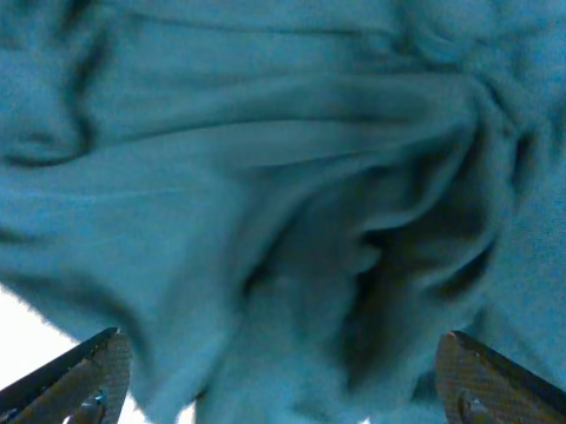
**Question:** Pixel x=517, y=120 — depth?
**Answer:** 6.1 inches

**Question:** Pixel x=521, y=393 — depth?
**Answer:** 2.5 inches

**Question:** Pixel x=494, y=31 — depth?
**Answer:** 5.8 inches

